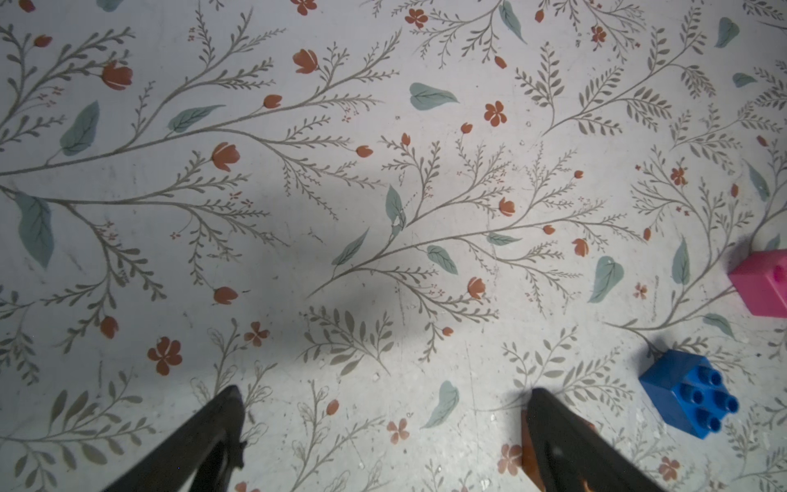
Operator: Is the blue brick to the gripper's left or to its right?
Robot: right
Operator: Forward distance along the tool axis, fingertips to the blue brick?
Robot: approximately 1.8 inches
